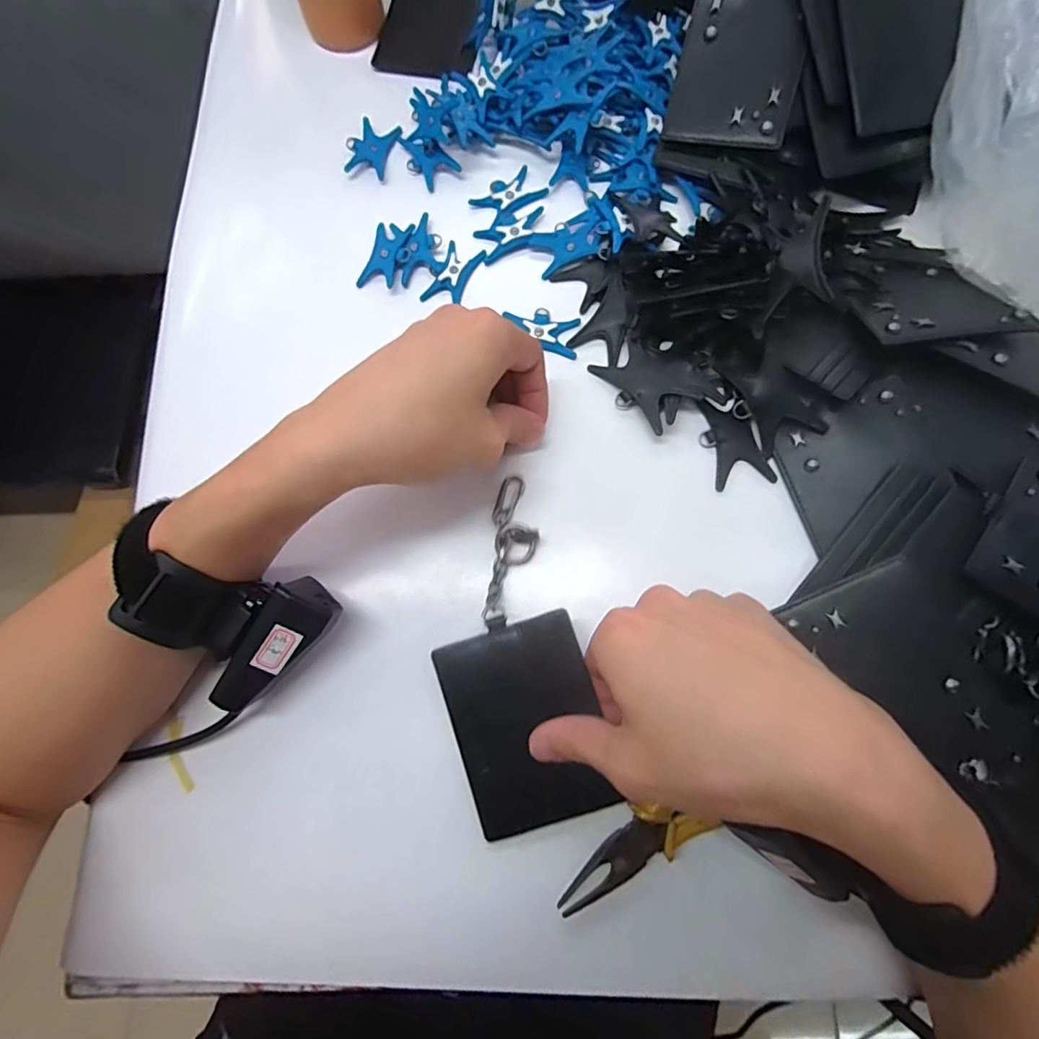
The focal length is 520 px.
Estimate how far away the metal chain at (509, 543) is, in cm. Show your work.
Edges: (519, 476), (504, 627)
Physical size ≈ 8.7 cm
Size in the image = √((519 - 504)² + (627 - 476)²) = 152 px
Depth = focal length · physical size / size in the image = 520 · 8.7 / 152 = 29.8 cm
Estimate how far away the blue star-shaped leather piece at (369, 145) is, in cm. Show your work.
Edges: (367, 117), (350, 173)
Physical size ≈ 4.3 cm
Size in the image = √((367 - 350)² + (173 - 117)²) = 59 px
Depth = focal length · physical size / size in the image = 520 · 4.3 / 59 = 37.9 cm
